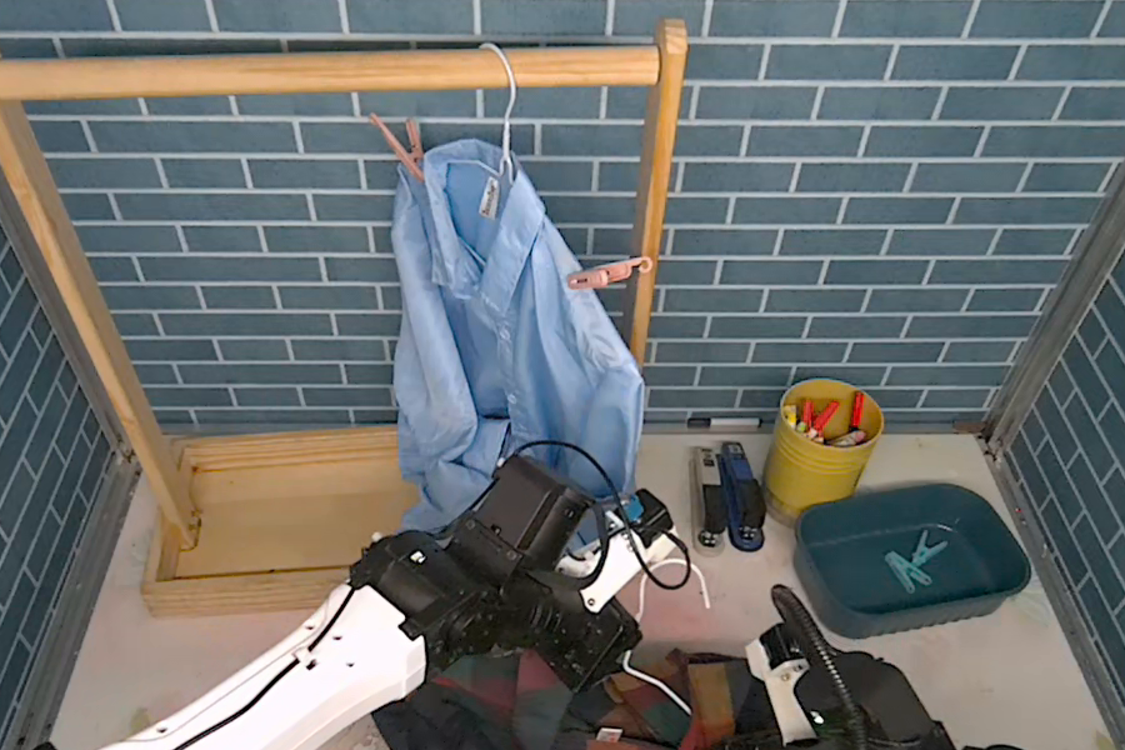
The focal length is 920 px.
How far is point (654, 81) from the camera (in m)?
0.719
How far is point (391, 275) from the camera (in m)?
0.994
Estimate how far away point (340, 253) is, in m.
1.066
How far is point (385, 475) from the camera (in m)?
1.230
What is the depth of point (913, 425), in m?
1.256
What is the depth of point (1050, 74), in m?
0.910
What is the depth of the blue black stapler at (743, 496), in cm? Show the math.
Physical span ~ 14.3 cm
Endpoints: (733, 441), (753, 551)
Apparent span = sqrt((753 - 733)**2 + (551 - 441)**2) = 112 px
Depth = focal length * physical span / apparent span = 920 * 14.3 / 112 = 117.5 cm
